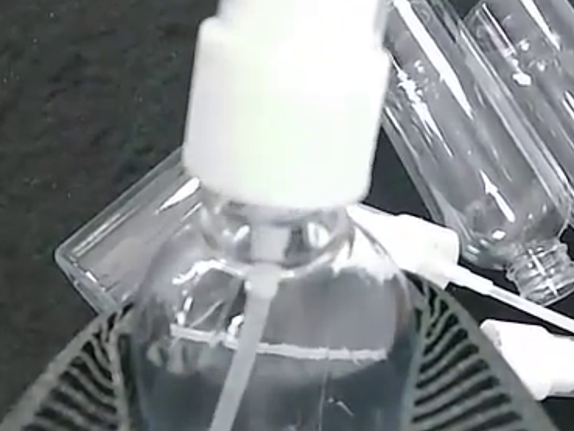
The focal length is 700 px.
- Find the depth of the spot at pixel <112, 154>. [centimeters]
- 25.8 centimeters
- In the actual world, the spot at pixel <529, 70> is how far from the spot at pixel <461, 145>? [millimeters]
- 39 millimeters
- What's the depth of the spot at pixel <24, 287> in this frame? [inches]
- 9.2 inches
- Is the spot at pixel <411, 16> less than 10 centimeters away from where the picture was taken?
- nope
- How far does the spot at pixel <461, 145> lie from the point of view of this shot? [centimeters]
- 22.6 centimeters
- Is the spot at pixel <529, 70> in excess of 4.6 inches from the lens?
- yep
